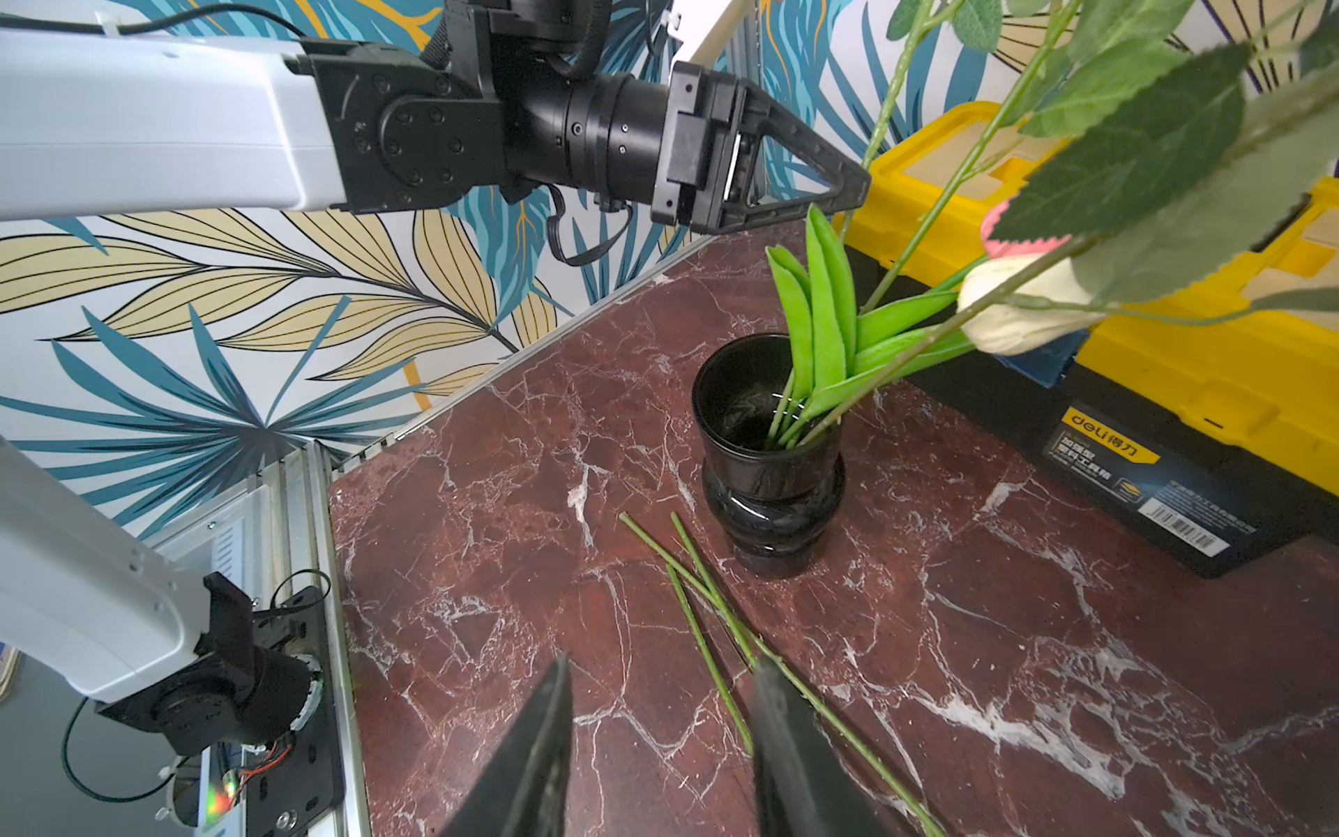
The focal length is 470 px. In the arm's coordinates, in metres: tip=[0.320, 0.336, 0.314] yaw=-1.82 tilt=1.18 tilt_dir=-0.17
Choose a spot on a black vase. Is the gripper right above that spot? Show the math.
Black vase: pixel (774, 492)
Where the gripper would land: (739, 795)
Offset right in the picture ~ 0.042 m
Offset up in the picture ~ 0.130 m
Picture right, in the arm's axes = (cos(yaw), sin(yaw)) = (cos(-1.82), sin(-1.82)) = (-0.247, -0.969)
Picture up, in the arm's axes = (-sin(yaw), cos(yaw)) = (0.969, -0.247)
Move = offset right * picture right + offset up * picture up = 0.042 * (-0.247, -0.969) + 0.130 * (0.969, -0.247) = (0.116, -0.073) m
Goal = tip + move = (0.320, 0.336) + (0.116, -0.073) = (0.436, 0.263) m
Distance to move = sqrt(0.116**2 + (-0.073)**2) = 0.137 m
Lined up (within 0.02 m)? 0.137 >= 0.02, so no
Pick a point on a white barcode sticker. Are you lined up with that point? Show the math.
White barcode sticker: pixel (1155, 510)
Where the gripper would land: (739, 795)
Offset right in the picture ~ 0.306 m
Offset up in the picture ~ 0.143 m
Picture right, in the arm's axes = (cos(yaw), sin(yaw)) = (cos(-1.82), sin(-1.82)) = (-0.247, -0.969)
Picture up, in the arm's axes = (-sin(yaw), cos(yaw)) = (0.969, -0.247)
Move = offset right * picture right + offset up * picture up = 0.306 * (-0.247, -0.969) + 0.143 * (0.969, -0.247) = (0.063, -0.332) m
Goal = tip + move = (0.320, 0.336) + (0.063, -0.332) = (0.383, 0.004) m
Distance to move = sqrt(0.063**2 + (-0.332)**2) = 0.338 m
Lined up (within 0.02 m)? 0.338 >= 0.02, so no
